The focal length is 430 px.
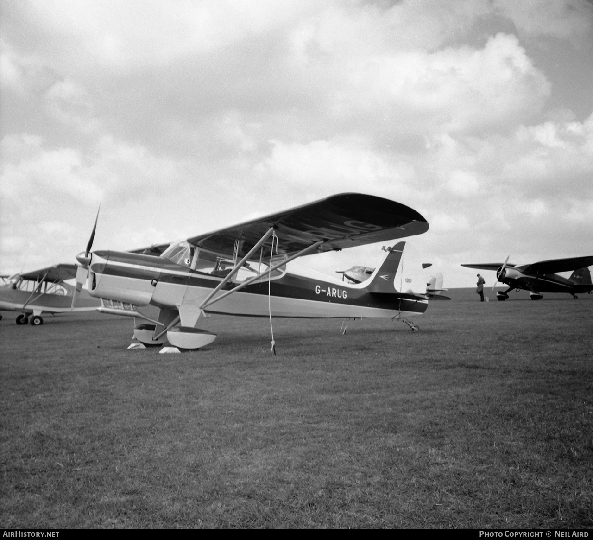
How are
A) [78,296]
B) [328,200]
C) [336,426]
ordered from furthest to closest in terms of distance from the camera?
1. [78,296]
2. [328,200]
3. [336,426]

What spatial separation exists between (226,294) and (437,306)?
16.4 m

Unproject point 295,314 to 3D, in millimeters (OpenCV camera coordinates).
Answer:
(-18, 1158, 11227)

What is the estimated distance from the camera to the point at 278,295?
10883 millimetres

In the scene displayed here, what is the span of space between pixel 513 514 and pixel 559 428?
5.18 feet

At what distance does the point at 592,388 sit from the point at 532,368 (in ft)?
3.90

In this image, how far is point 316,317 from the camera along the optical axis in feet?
37.2

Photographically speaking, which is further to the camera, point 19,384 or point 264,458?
point 19,384

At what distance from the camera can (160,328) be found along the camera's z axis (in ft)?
33.5

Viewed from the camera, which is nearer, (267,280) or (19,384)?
(19,384)

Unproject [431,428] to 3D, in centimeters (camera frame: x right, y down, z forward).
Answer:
(114, 134, 361)

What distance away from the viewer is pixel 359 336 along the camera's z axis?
1105 cm

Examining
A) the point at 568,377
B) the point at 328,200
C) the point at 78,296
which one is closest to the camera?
the point at 568,377

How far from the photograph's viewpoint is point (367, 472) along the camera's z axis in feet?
9.28

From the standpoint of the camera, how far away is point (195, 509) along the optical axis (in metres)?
2.39

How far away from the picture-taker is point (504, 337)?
9141 millimetres

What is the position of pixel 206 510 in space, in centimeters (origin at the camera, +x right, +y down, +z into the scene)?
(-50, 134, 238)

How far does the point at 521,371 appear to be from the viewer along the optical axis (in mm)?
5754

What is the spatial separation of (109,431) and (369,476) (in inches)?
92.3

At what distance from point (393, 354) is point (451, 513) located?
18.1ft

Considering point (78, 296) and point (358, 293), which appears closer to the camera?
point (358, 293)

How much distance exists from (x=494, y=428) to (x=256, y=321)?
15.0 meters

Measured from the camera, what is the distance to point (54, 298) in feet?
67.8
